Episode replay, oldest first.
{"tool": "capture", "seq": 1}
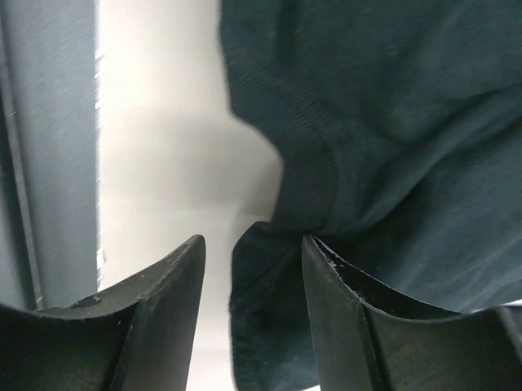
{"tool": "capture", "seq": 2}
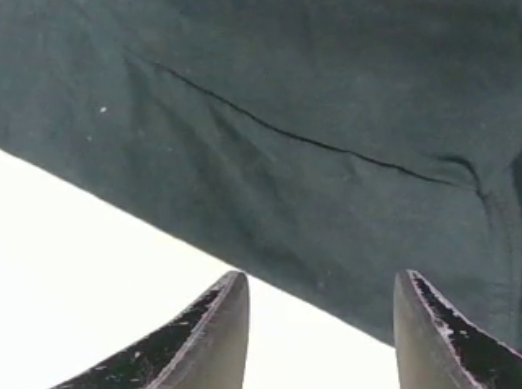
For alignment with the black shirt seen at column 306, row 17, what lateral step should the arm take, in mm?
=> left 7 mm
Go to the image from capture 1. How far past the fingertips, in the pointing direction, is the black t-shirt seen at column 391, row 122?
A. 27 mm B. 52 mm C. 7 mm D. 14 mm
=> A
